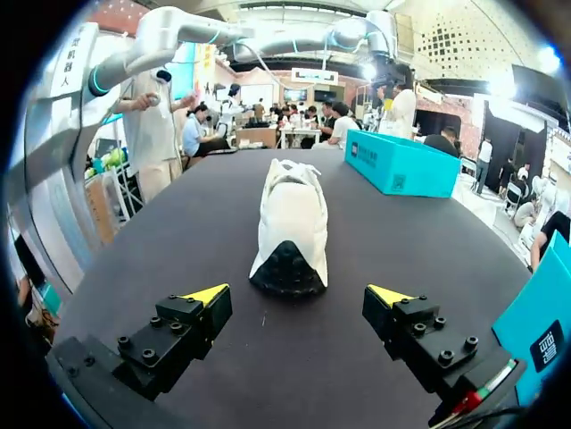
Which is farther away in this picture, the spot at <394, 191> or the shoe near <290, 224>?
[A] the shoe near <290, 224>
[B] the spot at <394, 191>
B
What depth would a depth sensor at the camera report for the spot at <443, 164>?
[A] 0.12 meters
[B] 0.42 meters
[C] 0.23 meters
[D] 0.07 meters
B
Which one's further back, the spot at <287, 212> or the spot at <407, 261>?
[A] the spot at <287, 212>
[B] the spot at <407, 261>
B
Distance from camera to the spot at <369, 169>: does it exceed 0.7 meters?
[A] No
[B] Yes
A
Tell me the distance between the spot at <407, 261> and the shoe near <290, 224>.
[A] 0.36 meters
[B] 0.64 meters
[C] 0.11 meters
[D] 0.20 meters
D
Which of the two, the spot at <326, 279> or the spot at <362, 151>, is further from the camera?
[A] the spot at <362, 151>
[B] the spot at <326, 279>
A
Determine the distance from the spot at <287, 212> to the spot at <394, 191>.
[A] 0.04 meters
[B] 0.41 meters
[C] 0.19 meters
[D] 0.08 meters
B
